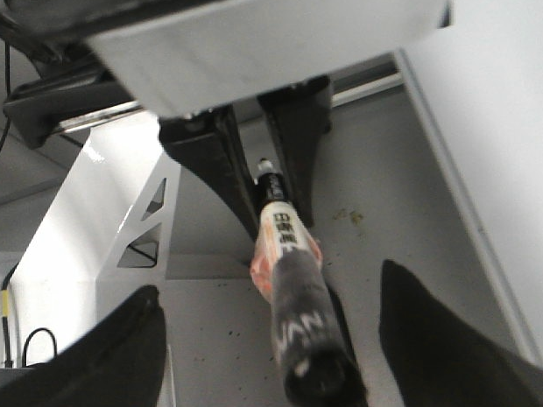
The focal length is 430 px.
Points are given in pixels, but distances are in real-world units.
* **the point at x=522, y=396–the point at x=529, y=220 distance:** 13.1 in
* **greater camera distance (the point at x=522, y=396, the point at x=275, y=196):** the point at x=275, y=196
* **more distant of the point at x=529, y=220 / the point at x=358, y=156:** the point at x=358, y=156
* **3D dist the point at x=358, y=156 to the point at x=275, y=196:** 41.7 in
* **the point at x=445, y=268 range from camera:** 40.5 in
